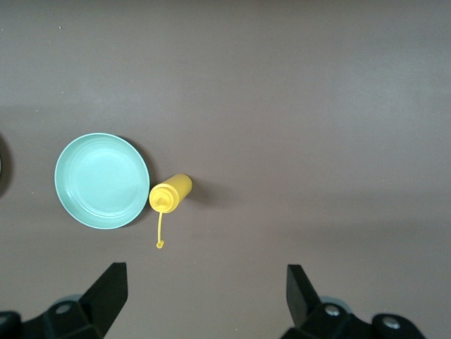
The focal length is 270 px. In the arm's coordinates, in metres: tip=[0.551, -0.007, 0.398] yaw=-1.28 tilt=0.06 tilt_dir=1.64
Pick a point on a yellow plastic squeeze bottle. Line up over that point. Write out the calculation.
Yellow plastic squeeze bottle: at (168, 193)
Where the gripper would land: (232, 180)
Error right in the image ≈ -0.092 m
Error up in the image ≈ -0.002 m
Image right, in the arm's axes = (cos(yaw), sin(yaw)) = (cos(-1.28), sin(-1.28)) = (0.287, -0.958)
Image up, in the arm's axes = (-sin(yaw), cos(yaw)) = (0.958, 0.287)
Move = error right × image right + error up × image up = -0.092 × (0.287, -0.958) + (-0.002) × (0.958, 0.287) = (-0.028, 0.088) m
Goal = tip + move = (0.551, -0.007) + (-0.028, 0.088) = (0.523, 0.081) m
Length of the move = √((-0.028)² + 0.088²) = 0.092 m
Lined up before the move (within 0.02 m)? 0.092 ≥ 0.02, so no
